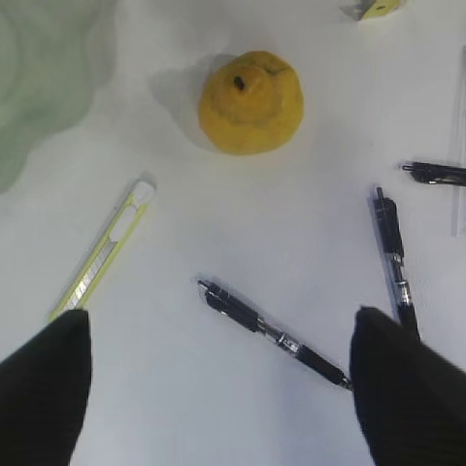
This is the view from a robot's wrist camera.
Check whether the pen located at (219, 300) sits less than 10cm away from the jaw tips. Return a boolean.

False

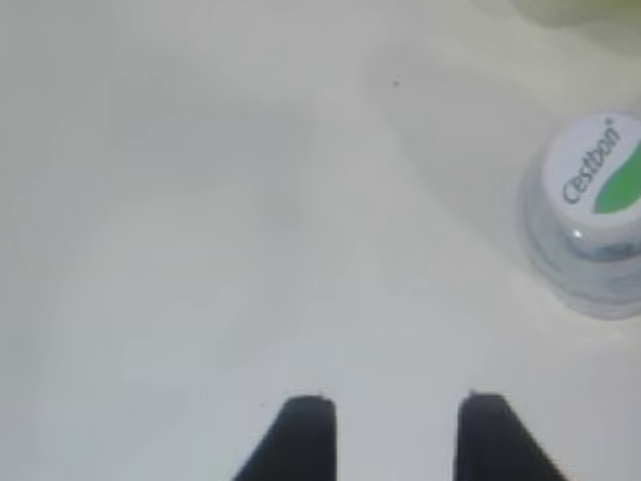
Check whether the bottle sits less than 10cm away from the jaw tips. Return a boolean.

False

